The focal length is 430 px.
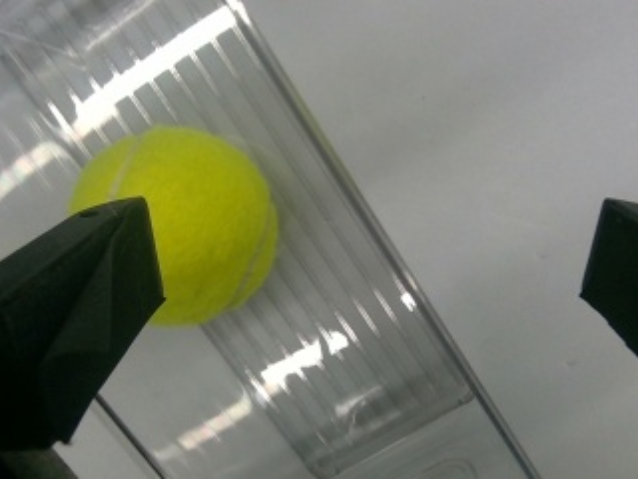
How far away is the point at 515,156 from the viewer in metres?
0.177

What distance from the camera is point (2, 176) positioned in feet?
0.627

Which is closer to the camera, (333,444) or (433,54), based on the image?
(433,54)

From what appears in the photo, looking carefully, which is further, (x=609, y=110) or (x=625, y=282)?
(x=609, y=110)

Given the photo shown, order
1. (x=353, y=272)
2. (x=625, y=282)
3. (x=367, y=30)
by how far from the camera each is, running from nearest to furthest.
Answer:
(x=625, y=282)
(x=367, y=30)
(x=353, y=272)

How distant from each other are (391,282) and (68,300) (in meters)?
0.143

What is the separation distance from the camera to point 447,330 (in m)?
0.194

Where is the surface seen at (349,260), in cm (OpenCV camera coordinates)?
(1.4, 0.9, 19.0)

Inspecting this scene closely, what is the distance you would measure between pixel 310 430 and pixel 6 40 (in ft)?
0.689

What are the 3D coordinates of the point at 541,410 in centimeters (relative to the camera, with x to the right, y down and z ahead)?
(10.7, 8.2, 20.0)

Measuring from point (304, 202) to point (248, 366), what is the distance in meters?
0.081

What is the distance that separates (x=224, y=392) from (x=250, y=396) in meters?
0.012

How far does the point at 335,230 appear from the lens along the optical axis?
0.188m

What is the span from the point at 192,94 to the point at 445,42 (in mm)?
105

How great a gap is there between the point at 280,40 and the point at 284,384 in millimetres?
150

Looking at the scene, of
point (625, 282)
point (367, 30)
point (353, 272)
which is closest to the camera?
point (625, 282)

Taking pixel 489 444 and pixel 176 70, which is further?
pixel 489 444

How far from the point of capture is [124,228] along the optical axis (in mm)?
80

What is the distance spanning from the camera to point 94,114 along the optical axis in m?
0.184

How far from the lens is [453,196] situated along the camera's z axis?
0.182 meters

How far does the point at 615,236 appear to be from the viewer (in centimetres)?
7.9

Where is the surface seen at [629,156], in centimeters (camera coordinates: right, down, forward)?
(13.3, -3.6, 17.4)

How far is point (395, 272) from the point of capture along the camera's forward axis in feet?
0.624
